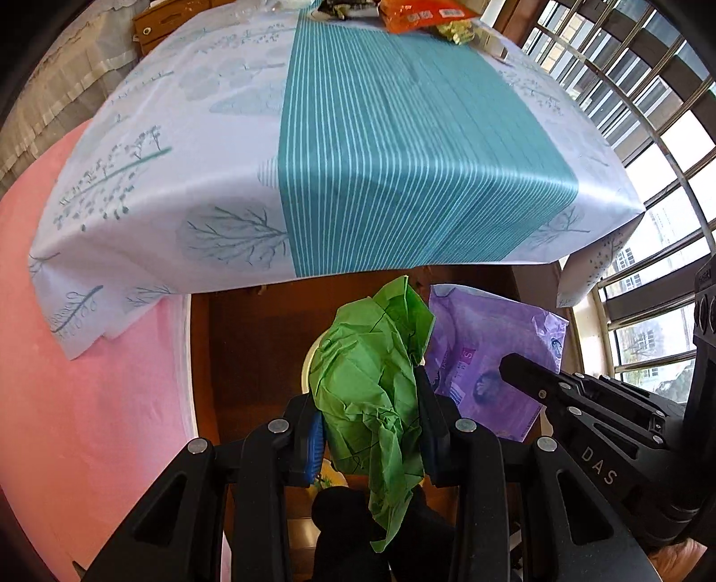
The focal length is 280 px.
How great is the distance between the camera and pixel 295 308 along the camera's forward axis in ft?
2.515

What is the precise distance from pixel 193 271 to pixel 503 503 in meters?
0.259

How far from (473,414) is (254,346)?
679 mm

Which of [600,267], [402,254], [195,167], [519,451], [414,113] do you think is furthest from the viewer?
[600,267]

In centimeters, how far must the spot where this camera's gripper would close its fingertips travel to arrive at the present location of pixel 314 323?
65.4

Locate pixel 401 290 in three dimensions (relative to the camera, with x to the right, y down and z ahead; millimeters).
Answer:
(13, -7, 114)

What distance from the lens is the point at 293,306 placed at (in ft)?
2.515

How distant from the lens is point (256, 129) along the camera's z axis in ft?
0.481

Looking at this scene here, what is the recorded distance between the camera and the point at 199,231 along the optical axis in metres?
0.160

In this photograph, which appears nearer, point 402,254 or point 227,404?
point 402,254

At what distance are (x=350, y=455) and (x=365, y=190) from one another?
0.149 m

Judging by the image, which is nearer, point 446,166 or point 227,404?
point 446,166

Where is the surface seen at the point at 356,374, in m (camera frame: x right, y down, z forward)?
(-0.005, 0.024, 0.098)

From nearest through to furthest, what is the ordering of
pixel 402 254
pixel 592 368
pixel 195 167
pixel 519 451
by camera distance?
pixel 519 451, pixel 195 167, pixel 402 254, pixel 592 368

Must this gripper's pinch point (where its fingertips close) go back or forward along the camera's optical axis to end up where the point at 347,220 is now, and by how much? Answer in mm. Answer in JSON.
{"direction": "forward", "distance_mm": 61}

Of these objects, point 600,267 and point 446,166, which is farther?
point 600,267

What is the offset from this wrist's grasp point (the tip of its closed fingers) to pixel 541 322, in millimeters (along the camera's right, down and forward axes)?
(99, -26, 6)

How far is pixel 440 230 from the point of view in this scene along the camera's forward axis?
22.6cm

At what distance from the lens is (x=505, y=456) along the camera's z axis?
0.067 meters

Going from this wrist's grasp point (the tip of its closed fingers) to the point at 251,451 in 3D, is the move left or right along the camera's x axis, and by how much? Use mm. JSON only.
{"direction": "left", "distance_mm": 33}

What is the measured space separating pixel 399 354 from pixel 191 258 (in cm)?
18.7

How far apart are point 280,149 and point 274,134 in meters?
0.017

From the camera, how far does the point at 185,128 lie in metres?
0.140

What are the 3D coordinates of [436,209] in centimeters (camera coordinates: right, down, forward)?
(5.1, -7.5, 19.6)

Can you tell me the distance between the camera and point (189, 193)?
13.2 cm

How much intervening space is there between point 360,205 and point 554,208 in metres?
0.193

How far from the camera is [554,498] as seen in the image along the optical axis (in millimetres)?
44
